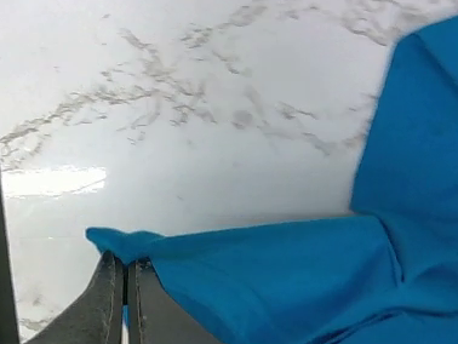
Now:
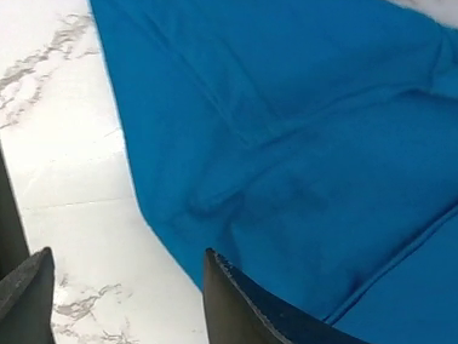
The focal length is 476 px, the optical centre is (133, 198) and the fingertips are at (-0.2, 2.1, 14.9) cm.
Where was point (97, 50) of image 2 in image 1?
[90, 121]
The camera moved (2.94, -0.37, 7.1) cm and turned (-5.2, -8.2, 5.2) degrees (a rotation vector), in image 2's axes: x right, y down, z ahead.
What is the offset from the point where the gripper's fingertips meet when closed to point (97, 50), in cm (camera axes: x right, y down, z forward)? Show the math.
Match in image 1: (90, 121)
Lens distortion: small
Without the rotation = (90, 121) rotated by (5.2, 8.2, -5.2) degrees = (149, 77)
Parallax in x = 149 − 97 = 52 px
Pixels from centre = 149 − 133 = 16 px
Depth = (focal length × move right − pixels from centre × move ahead) ÷ parallax = (476 × 2.94 − 16 × 7.1) ÷ 52 = (1399.44 − 113.6) ÷ 52 = 1285.84 ÷ 52 = 24.7 cm
Right of the camera = (x − centre x) × depth ÷ focal length = (97 − 133) × 24.7 ÷ 476 = -1.9 cm
Down from the camera = (y − centre y) × depth ÷ focal length = (50 − 198) × 24.7 ÷ 476 = -7.7 cm
Offset = (right, down, depth) − fingertips = (-1.9, -7.7, 24.7) − (-0.2, 2.1, 14.9) = (-1.7, -9.8, 9.8) cm
Between the fingers? no
